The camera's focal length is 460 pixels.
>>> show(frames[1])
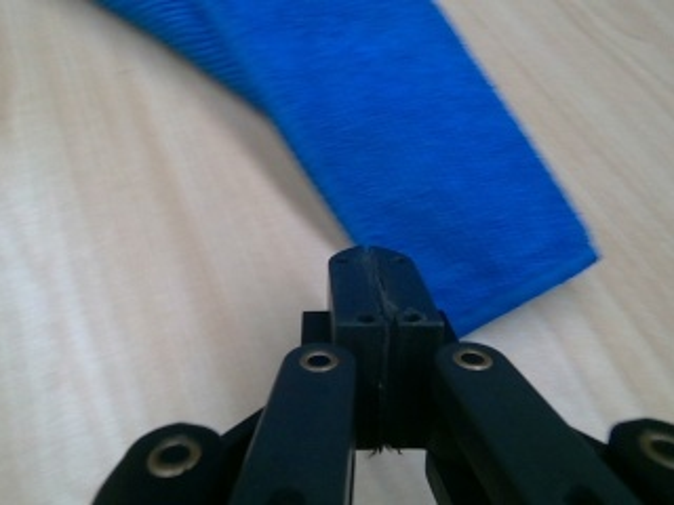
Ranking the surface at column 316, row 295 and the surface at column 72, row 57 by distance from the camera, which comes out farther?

the surface at column 72, row 57

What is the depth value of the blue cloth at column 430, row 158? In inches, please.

5.4 inches

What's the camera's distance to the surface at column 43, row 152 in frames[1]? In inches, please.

5.1 inches

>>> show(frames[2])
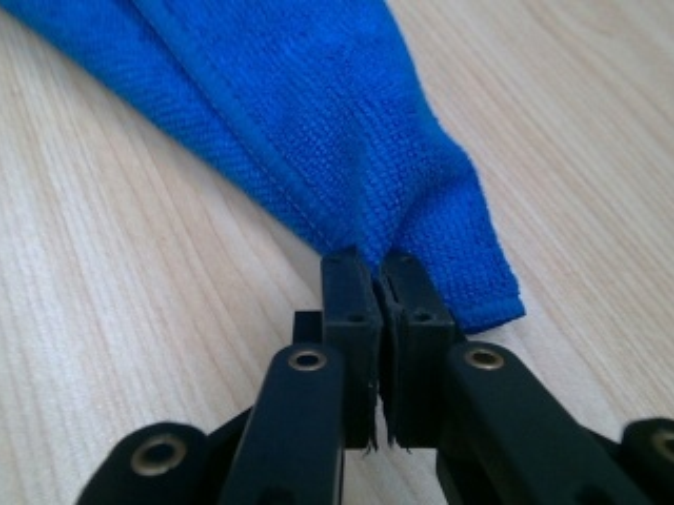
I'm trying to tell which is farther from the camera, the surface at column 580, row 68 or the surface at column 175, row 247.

the surface at column 580, row 68

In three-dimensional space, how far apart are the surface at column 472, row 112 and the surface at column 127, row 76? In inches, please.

4.1 inches

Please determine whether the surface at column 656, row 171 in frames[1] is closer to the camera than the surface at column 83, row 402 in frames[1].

no

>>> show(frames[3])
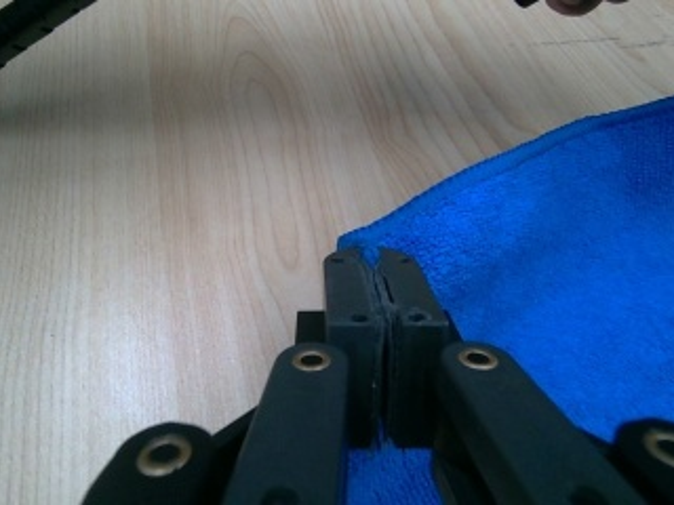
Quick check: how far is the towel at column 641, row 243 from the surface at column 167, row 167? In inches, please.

7.6 inches

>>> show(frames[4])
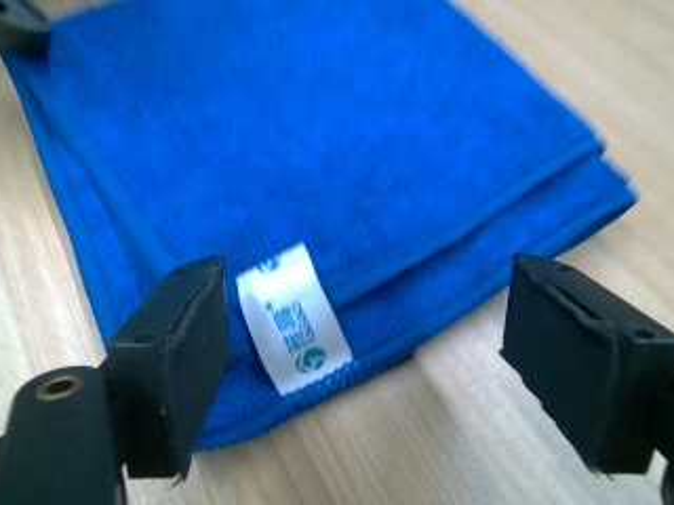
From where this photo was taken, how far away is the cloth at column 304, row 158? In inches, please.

5.6 inches

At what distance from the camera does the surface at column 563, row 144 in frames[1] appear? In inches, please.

6.3 inches

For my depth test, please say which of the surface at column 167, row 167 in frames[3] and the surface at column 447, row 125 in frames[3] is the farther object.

the surface at column 447, row 125 in frames[3]

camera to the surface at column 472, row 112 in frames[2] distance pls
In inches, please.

5.8 inches

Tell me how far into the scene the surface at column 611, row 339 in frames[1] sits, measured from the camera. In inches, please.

5.1 inches

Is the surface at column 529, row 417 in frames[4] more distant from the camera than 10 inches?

no

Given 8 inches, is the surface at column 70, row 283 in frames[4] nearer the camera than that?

yes

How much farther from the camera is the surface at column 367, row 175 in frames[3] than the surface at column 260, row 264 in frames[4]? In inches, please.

3.1 inches

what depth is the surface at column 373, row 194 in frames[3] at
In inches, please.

7.4 inches

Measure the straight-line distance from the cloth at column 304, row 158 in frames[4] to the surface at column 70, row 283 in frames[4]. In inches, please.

3.1 inches

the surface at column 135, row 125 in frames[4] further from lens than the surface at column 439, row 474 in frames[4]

yes

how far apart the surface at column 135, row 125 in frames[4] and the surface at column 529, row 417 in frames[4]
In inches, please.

5.8 inches

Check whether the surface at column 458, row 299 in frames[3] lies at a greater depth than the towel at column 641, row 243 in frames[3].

no

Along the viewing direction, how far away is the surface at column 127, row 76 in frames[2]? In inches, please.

4.8 inches

